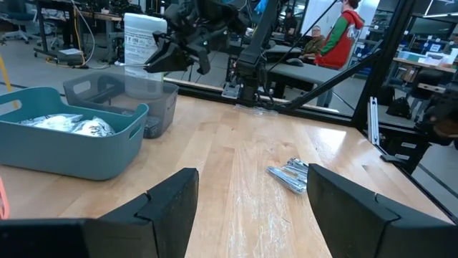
Q: Sideways move to line up with the teal bin at pixel (50,150), please. (in inches) Roughly is fine.
A: 10 inches to the left
Q: Determine the axial distance between the fingertips and the teal bin at pixel (50,150). (in inches) Roughly is fine.
A: 7 inches
